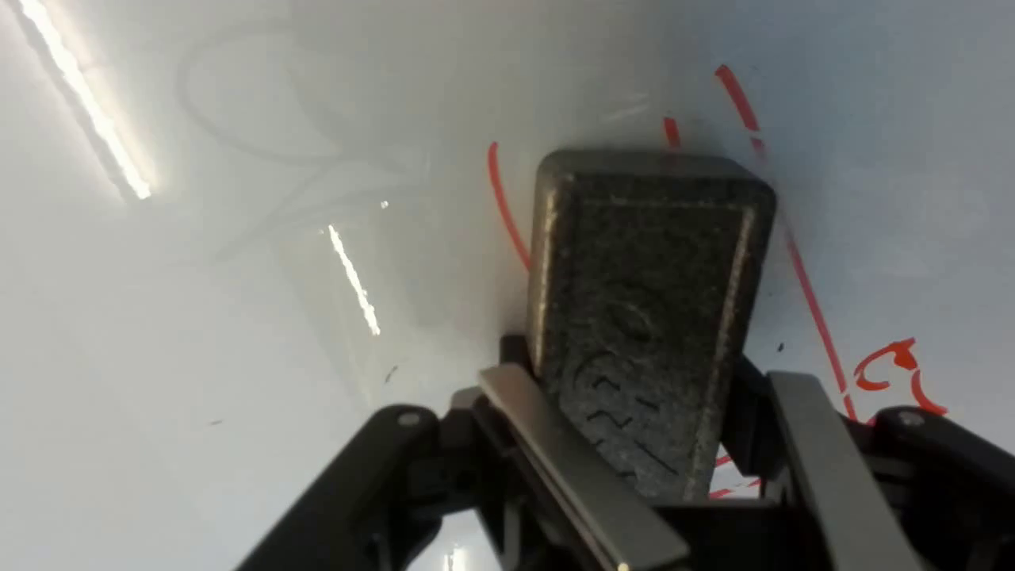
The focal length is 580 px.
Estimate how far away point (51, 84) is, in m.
0.126
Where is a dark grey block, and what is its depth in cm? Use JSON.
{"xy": [650, 262], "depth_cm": 13.2}
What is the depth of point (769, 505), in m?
0.094
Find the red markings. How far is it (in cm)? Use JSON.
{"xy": [820, 320], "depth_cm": 17.3}
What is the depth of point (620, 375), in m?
0.141
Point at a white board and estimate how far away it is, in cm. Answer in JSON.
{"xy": [237, 334], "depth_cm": 15.6}
